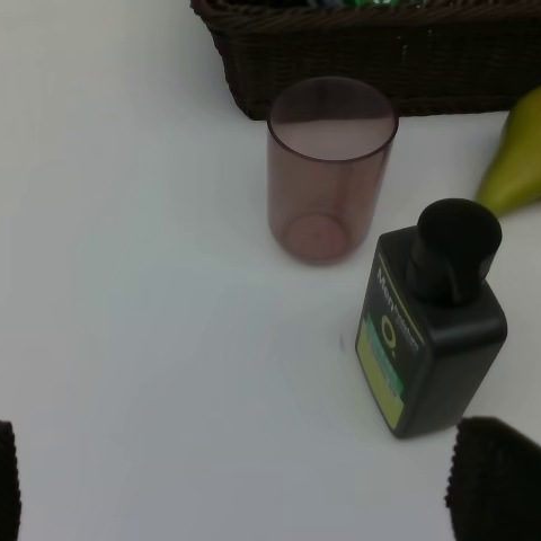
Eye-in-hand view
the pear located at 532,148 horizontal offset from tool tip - right 18.1 centimetres
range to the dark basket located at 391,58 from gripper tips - 36.1 centimetres
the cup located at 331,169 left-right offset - right 5.5 centimetres
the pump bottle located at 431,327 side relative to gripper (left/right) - right
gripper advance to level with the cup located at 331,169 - 22.8 centimetres
